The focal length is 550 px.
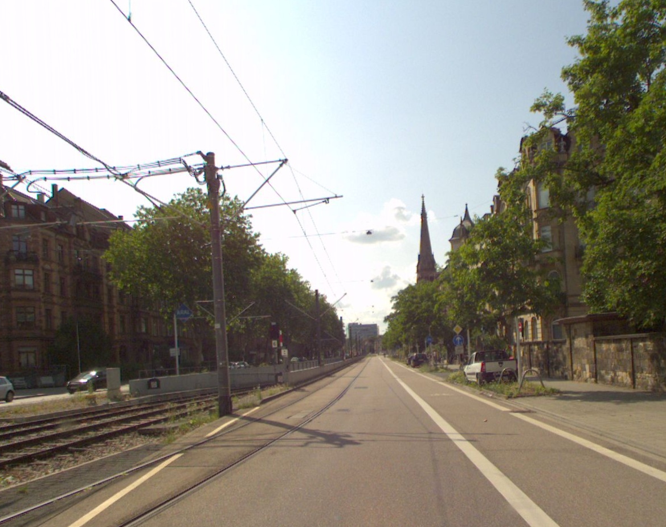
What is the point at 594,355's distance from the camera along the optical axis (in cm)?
2016

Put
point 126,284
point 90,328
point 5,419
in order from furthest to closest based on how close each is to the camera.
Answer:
point 126,284, point 90,328, point 5,419

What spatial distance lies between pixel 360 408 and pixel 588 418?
20.1 feet

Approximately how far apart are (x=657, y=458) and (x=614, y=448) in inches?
34.6

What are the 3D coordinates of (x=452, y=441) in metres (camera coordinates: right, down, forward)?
(2.04, 2.98, 8.94)

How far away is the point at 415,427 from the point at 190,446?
14.5 ft

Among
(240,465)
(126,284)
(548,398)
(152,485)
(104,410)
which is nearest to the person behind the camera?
(152,485)

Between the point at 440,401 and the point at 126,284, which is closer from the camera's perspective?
the point at 440,401

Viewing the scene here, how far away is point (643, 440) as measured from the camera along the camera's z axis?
8.28 metres

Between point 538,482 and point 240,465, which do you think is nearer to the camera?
point 538,482

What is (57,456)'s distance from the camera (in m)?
10.5

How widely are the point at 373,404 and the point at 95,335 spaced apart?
4317 cm

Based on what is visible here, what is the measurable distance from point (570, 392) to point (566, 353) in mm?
6712

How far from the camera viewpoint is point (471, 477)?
6299 millimetres

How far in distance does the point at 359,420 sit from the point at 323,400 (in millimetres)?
6458

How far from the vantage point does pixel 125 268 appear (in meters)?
59.8

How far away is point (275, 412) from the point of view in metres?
15.4

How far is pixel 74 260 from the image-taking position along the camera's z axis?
6291 centimetres

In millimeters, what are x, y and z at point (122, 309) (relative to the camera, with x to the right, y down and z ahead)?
(-27040, 6155, 72855)

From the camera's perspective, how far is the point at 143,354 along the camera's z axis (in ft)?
253

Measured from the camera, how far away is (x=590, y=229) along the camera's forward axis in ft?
60.0

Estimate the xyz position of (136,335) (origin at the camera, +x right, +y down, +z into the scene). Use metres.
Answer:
(-25.93, 9.74, 74.25)

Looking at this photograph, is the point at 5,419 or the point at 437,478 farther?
the point at 5,419
